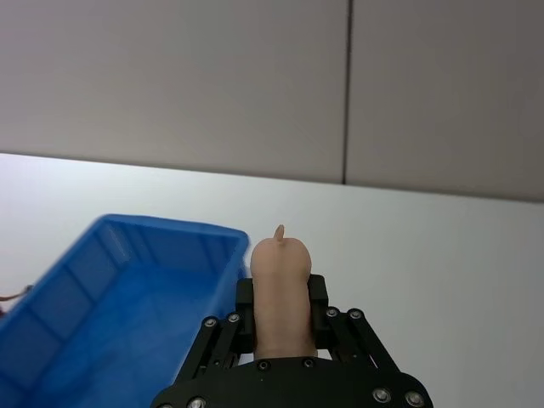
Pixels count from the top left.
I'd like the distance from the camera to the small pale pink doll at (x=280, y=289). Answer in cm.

15.7

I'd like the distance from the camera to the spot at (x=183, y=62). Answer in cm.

43.9

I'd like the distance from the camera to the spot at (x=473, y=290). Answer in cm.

33.0

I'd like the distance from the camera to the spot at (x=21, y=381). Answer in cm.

28.9

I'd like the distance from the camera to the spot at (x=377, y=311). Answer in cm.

32.5

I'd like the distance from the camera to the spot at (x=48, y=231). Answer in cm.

47.4

